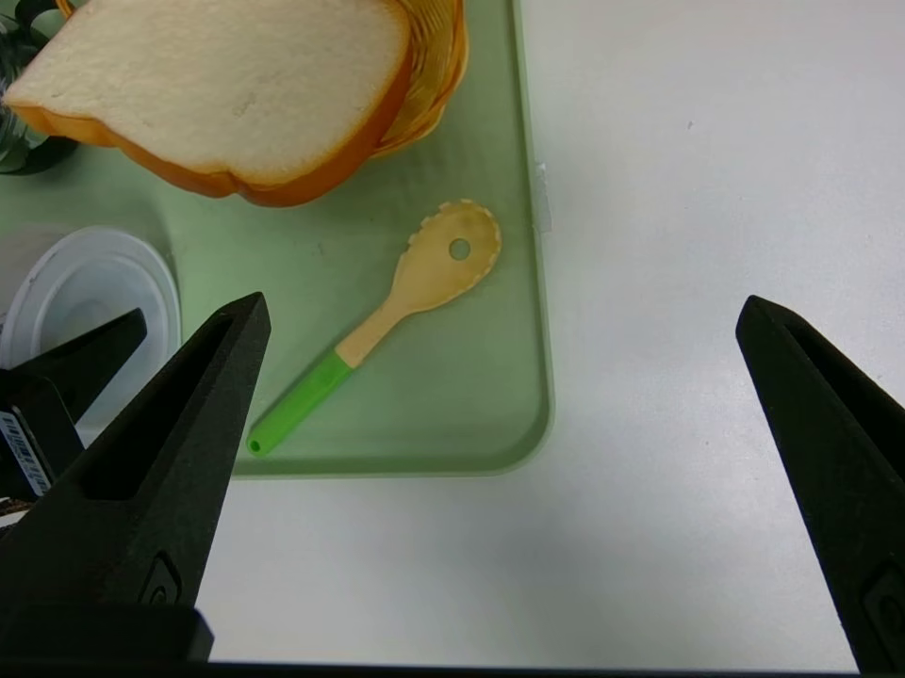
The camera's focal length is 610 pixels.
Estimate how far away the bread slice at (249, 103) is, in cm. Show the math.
Actual size ~ 14.9 cm
Opposite edges: (7, 103), (402, 103)
Size in the image = 402 - 7 = 395 px
Depth = focal length * actual size / size in the image = 610 * 14.9 / 395 = 23.0 cm
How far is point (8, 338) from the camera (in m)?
0.24
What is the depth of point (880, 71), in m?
0.24
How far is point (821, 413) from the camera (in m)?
0.09
